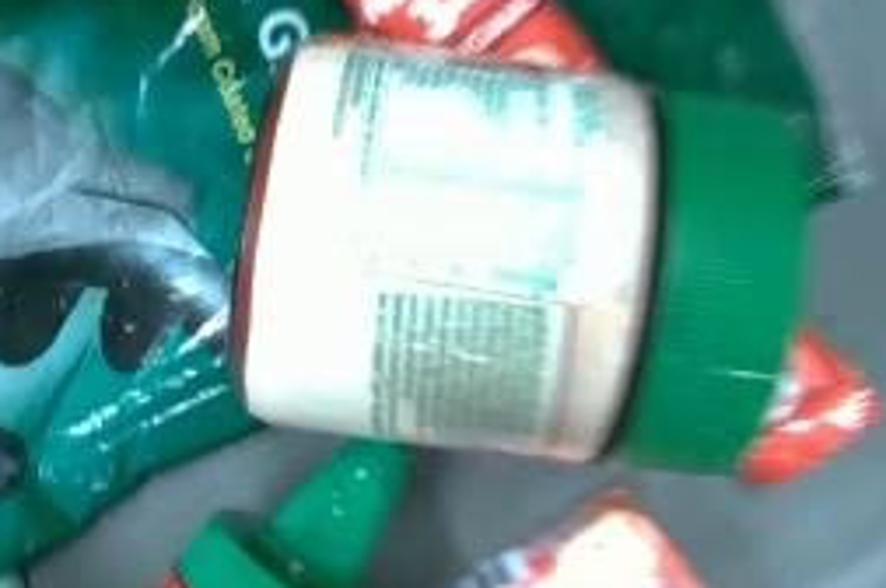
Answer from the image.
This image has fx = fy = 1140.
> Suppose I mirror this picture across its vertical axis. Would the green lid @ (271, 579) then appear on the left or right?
right
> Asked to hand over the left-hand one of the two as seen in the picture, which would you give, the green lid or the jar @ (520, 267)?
the green lid
